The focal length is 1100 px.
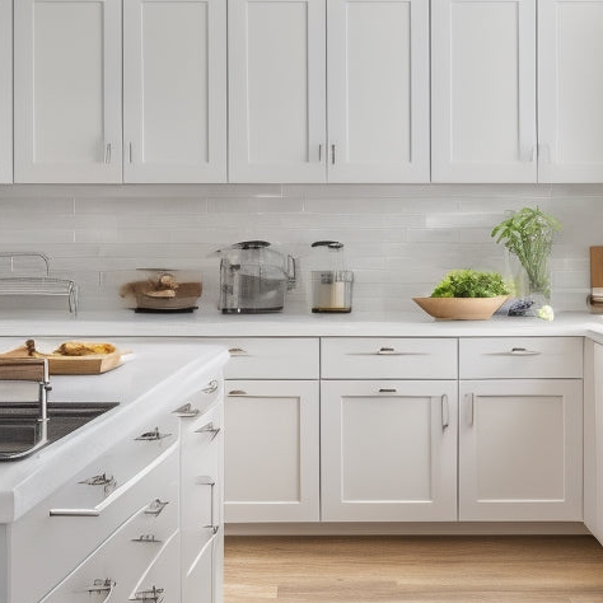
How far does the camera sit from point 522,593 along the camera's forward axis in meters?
3.76

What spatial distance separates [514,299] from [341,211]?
0.90m

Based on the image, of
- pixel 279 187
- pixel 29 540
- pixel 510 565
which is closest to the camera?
pixel 29 540

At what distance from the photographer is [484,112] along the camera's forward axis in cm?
465

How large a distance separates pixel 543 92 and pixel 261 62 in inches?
47.1

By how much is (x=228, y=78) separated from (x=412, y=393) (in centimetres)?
153

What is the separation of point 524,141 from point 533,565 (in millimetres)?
1766

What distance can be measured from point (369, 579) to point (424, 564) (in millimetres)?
286

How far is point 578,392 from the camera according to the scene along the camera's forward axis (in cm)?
430

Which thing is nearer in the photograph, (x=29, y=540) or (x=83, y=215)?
(x=29, y=540)

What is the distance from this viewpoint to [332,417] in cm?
434

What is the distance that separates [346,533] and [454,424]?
2.15 ft

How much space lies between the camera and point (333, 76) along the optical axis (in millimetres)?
4641

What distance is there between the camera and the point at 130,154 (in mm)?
4689

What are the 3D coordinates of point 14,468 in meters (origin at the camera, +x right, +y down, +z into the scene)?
(-0.38, 0.22, 1.48)

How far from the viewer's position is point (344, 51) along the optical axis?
4634 millimetres

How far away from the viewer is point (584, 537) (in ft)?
14.7

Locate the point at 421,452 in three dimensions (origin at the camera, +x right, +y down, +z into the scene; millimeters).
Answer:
(478, 599, 4351)

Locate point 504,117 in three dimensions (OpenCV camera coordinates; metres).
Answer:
(0.86, -0.78, 4.66)

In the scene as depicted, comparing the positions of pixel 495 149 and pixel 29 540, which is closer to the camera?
pixel 29 540

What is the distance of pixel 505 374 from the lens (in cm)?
431

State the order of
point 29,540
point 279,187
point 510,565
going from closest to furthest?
point 29,540 < point 510,565 < point 279,187
